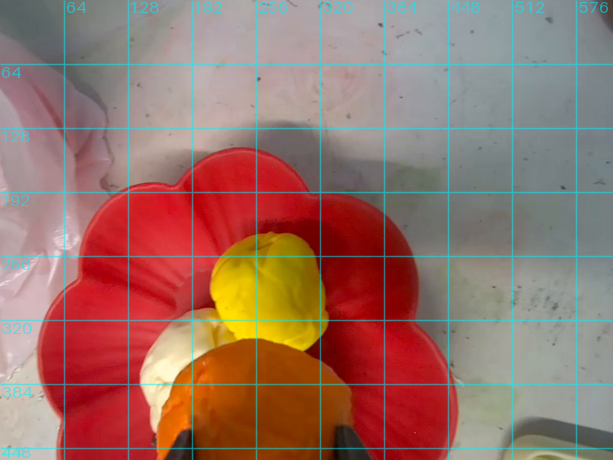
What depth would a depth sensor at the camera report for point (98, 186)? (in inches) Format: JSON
{"answer_in": 11}
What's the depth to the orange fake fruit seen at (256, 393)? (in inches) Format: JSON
{"answer_in": 3}
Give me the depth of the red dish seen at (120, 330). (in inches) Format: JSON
{"answer_in": 9}
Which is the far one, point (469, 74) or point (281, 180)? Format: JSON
{"answer": "point (469, 74)"}
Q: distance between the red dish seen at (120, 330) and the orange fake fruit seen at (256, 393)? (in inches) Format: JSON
{"answer_in": 8}
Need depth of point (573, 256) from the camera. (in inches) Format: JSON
{"answer_in": 10}
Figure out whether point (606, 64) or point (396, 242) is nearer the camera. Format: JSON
{"answer": "point (396, 242)"}
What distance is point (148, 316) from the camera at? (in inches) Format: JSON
{"answer_in": 10}
